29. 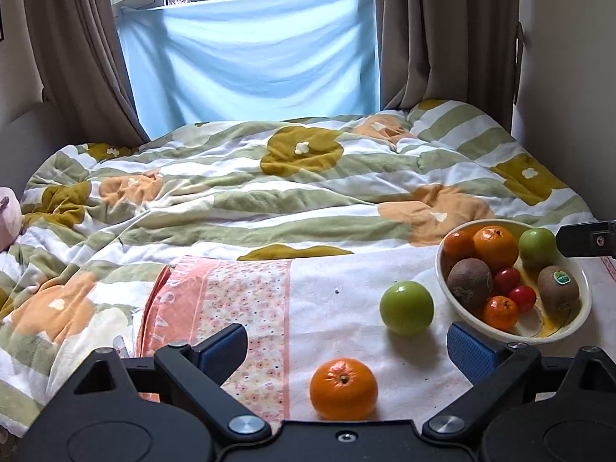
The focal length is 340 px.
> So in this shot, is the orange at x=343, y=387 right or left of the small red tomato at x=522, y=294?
left
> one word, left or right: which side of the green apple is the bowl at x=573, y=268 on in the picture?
right
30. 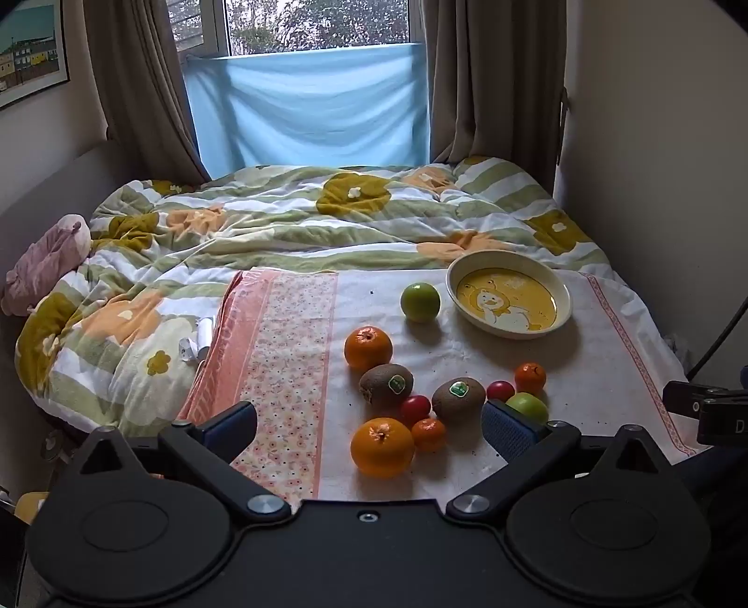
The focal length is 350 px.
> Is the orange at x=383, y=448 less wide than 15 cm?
Yes.
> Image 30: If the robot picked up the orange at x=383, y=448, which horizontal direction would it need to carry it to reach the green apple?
right
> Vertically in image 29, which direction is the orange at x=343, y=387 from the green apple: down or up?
down
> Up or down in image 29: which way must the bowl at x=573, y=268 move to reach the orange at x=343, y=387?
down
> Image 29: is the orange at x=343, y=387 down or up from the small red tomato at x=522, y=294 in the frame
down
